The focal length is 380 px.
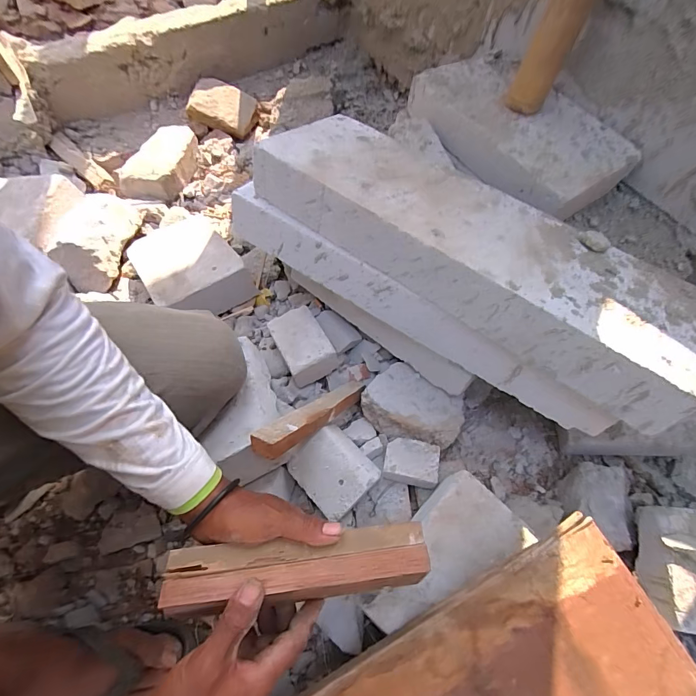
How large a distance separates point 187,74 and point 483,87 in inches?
30.80

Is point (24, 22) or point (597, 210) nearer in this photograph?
point (597, 210)

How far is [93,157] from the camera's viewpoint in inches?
36.60

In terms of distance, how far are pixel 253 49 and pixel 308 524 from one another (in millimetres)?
1232

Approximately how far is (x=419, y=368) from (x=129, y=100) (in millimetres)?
1024

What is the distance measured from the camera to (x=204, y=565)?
323 millimetres

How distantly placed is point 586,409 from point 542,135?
0.512 meters

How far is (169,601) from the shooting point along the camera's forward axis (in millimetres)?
310

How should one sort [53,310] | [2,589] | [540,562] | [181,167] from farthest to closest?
1. [181,167]
2. [2,589]
3. [540,562]
4. [53,310]

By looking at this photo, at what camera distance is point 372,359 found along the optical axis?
0.661 meters

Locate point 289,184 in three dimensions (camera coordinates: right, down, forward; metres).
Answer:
(-0.083, -0.230, 0.537)

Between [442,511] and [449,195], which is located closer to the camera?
[442,511]

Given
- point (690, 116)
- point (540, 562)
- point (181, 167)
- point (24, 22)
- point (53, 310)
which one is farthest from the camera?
point (24, 22)

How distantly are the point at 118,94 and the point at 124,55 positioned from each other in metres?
0.092

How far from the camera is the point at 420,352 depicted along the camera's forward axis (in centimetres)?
57.5

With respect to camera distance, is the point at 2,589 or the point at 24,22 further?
the point at 24,22

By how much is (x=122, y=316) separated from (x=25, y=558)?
0.398 metres

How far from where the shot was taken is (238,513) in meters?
0.329

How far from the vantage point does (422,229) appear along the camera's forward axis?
0.466m

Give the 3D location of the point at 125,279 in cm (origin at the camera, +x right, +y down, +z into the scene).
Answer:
(-44.1, -13.6, 75.3)

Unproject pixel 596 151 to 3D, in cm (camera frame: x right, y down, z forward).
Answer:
(44.5, -35.0, 68.0)

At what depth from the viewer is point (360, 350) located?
68.0 centimetres

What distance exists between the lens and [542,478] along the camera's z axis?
0.600m
